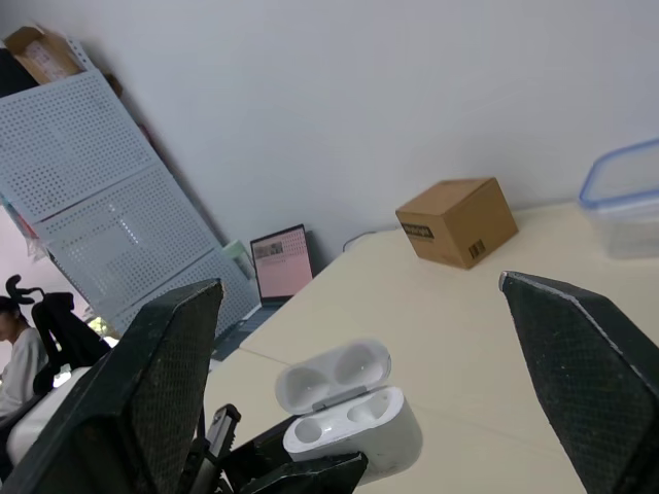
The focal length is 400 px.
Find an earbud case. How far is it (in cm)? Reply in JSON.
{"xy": [355, 422], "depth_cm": 14.9}
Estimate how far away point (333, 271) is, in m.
0.869
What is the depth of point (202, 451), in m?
0.195
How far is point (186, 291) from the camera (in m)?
0.088
